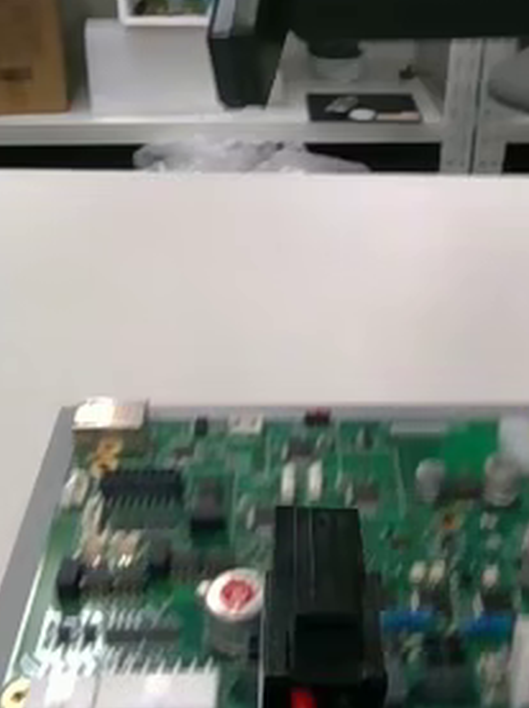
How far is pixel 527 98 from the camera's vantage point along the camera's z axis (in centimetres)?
209.9

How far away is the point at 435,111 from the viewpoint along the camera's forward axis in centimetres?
275.3

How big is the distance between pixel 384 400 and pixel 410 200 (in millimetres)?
347

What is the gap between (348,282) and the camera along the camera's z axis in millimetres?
805

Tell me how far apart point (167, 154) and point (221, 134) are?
0.180 m

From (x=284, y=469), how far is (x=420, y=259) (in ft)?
1.689

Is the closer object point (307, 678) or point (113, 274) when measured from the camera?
point (307, 678)

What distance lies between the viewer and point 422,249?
2.828ft

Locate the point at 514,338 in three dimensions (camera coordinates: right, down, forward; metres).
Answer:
(0.185, -0.011, 0.727)

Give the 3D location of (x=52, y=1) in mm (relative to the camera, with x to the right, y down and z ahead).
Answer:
(-535, -899, 2567)

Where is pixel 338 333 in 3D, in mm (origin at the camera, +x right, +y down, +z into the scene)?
(55, -15, 736)

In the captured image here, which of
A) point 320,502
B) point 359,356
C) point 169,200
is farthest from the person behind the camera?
point 169,200

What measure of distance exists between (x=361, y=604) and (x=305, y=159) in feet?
8.366

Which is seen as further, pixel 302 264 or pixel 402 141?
pixel 402 141

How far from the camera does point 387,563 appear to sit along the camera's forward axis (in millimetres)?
317

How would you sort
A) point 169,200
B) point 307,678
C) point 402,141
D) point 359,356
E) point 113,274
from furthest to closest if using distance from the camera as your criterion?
1. point 402,141
2. point 169,200
3. point 113,274
4. point 359,356
5. point 307,678

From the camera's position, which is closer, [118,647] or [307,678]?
[307,678]

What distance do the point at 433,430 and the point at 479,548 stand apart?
0.060 m

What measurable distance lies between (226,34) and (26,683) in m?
0.185

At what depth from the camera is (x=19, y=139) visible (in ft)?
8.975

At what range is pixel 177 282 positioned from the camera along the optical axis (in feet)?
2.643

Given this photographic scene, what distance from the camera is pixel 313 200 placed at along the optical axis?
3.121ft

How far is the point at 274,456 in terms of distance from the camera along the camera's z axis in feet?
1.195
